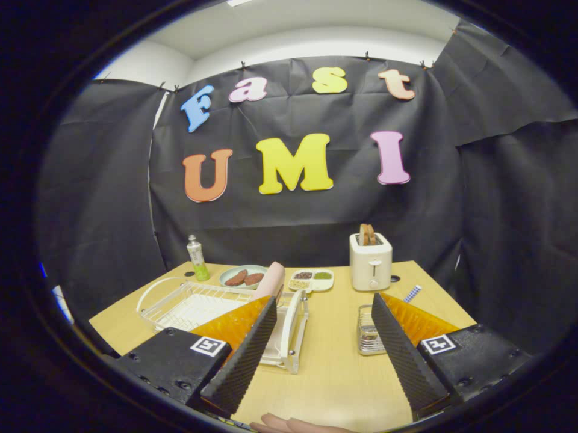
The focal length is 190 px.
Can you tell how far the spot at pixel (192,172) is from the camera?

About 94.7 cm

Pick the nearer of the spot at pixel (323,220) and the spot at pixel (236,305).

The spot at pixel (236,305)

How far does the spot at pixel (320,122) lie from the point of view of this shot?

About 84.1 cm

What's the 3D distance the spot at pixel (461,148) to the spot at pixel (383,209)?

About 61.8 cm

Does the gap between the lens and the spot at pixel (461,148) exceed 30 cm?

Yes

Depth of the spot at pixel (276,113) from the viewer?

About 86.6 cm

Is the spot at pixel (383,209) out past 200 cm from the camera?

No

